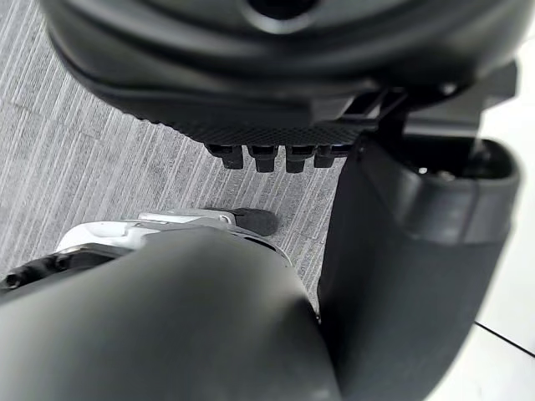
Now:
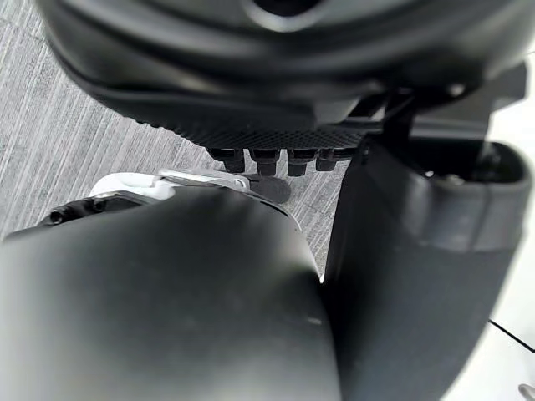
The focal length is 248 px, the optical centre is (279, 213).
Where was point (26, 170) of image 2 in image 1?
[10, 232]
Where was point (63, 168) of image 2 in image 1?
[46, 225]
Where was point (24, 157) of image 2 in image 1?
[8, 219]
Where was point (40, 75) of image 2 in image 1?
[22, 138]
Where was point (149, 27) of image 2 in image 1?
moved
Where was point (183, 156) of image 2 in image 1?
[167, 200]
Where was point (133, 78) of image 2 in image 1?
on the gripper
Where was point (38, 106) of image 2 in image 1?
[20, 168]
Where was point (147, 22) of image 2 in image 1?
moved
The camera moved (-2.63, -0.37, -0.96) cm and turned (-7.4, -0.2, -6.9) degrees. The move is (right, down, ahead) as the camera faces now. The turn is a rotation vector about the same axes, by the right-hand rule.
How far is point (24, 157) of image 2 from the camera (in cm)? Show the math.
Match in image 1: (8, 219)
Lens distortion: too large to triangulate
Estimated depth ≈ 54.8 cm
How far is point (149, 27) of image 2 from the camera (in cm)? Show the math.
Match in image 1: it moved, so can't triangulate
Estimated depth ≈ 4.2 cm
